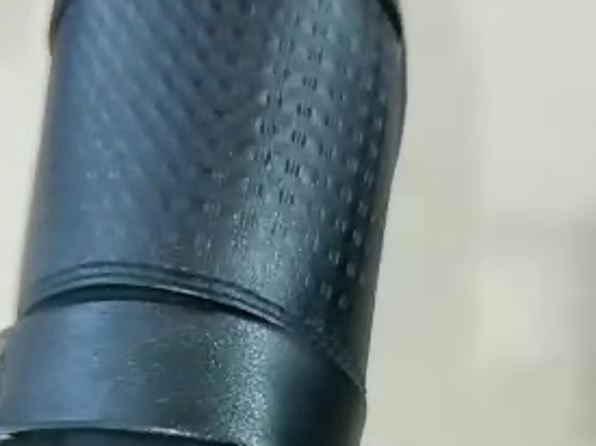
- lens-to-spot at 393,362 distance: 32 cm
- more remote of the spot at 241,22 and the spot at 31,436: the spot at 241,22
- camera-nearest of the spot at 167,226 and the spot at 456,174: the spot at 167,226
- the spot at 553,321 depth: 31 cm
- the spot at 222,152 z distance from camera: 13 cm
- the spot at 553,321–the spot at 241,22 distance: 22 cm
